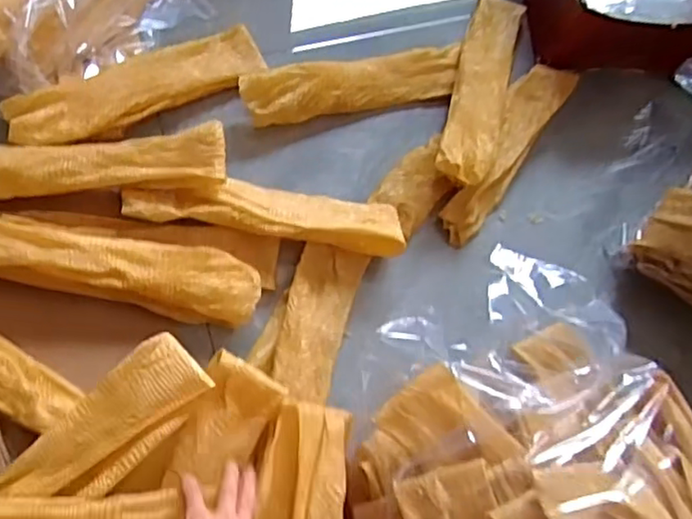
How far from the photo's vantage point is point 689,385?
83.7 cm

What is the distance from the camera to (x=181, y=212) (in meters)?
0.712

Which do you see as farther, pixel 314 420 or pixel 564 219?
pixel 564 219

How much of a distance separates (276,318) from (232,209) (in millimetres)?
135

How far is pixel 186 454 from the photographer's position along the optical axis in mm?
602

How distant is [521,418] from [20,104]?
25.22 inches

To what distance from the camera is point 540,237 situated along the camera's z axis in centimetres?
82.9

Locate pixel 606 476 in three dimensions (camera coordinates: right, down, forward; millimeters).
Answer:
(188, 162, 516)

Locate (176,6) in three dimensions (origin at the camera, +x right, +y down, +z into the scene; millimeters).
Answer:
(-239, -355, 863)

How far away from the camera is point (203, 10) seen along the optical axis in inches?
34.51

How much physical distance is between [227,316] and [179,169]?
183 millimetres

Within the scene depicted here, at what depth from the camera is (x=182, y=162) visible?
72.0 cm

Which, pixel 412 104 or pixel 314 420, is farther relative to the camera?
pixel 412 104

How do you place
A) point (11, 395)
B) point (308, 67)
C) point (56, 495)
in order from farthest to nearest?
point (308, 67), point (11, 395), point (56, 495)

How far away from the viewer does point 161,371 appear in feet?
1.996

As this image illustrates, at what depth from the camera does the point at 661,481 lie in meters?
0.523

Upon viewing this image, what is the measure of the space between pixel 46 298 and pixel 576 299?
1.932 feet

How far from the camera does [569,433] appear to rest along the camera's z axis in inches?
21.49

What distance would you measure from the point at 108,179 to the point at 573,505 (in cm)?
55.4

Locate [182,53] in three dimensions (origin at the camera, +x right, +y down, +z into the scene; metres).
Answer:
(-0.217, -0.271, 0.809)

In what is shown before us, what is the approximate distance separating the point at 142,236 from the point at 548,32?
62.3 cm

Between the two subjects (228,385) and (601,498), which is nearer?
(601,498)

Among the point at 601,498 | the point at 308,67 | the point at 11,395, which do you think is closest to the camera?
the point at 601,498
